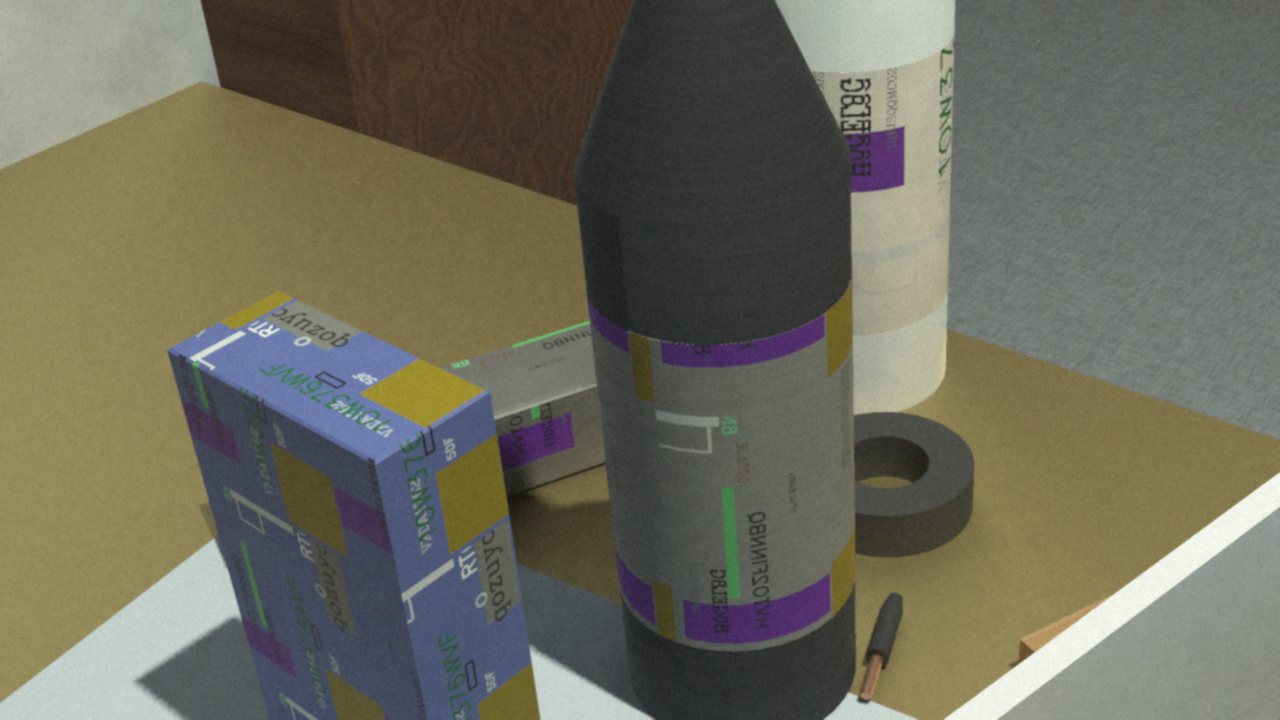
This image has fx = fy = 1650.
The direct distance between the spot at pixel [770, 327] and the plug at [882, 641] works out to 15 cm.
The direct distance between the spot at pixel [1038, 681] and the spot at pixel [1200, 142] works out to 215 cm.
The direct distance between the spot at pixel [1154, 552] and the spot at pixel [556, 429] works out to 22 cm.
The direct distance between the spot at pixel [432, 711] and the spot at pixel [226, 109] works out to 62 cm.
The plug at [882, 641] lies at roughly 55 cm from the camera.
